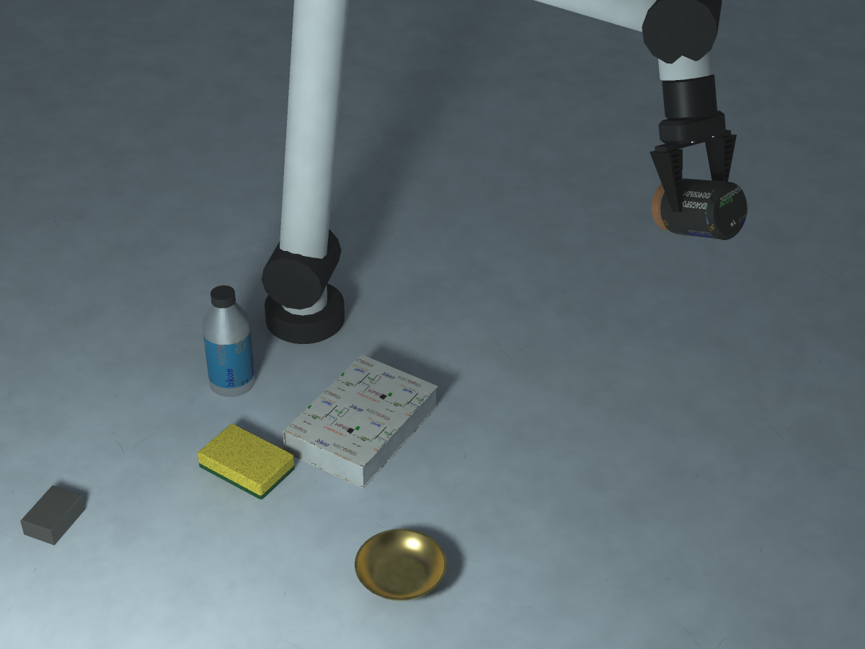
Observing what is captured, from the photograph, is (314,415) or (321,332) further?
(321,332)

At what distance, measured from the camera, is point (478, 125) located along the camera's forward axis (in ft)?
7.26

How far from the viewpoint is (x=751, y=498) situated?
1.53 m

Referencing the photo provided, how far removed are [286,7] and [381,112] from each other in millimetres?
459

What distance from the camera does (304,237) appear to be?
5.440ft

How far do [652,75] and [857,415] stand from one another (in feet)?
3.03

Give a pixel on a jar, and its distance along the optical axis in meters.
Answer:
[703,210], 1.479 meters

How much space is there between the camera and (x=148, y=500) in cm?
151.8

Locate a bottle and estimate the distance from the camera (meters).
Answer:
[228,345], 1.609 meters

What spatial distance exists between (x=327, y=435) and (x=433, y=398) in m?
0.15

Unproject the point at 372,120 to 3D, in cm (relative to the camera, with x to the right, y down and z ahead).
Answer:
(-10.4, -35.2, 222.2)

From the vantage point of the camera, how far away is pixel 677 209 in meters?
1.50

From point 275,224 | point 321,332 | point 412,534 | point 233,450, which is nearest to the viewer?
point 412,534

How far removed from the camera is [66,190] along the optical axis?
80.17 inches

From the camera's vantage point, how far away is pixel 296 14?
4.836 feet

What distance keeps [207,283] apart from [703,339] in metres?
0.70

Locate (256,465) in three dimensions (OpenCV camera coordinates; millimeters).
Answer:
(-209, 167, 1531)

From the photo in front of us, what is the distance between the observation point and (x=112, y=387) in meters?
1.67

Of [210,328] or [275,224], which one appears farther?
[275,224]
